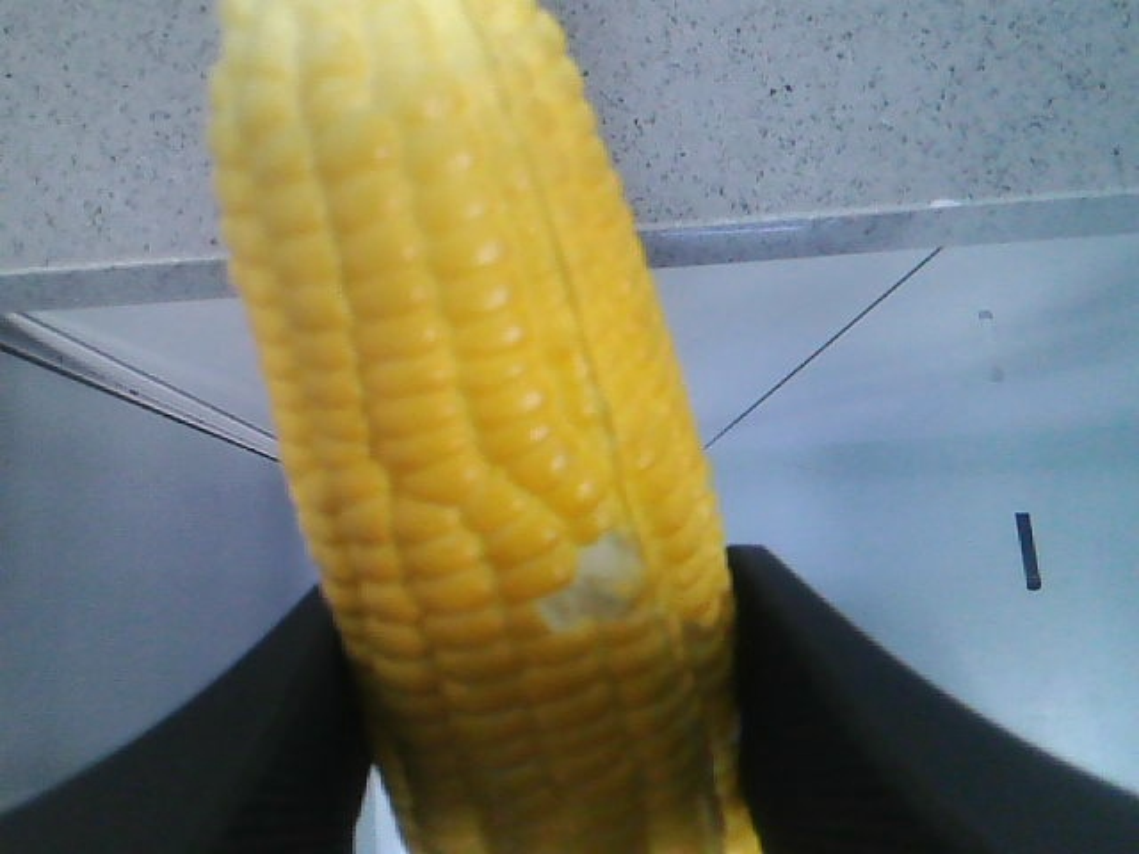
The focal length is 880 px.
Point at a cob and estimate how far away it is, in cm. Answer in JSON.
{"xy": [495, 467], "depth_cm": 8.3}
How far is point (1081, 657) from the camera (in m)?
1.063
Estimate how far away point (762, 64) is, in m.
0.311
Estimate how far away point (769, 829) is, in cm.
6.6
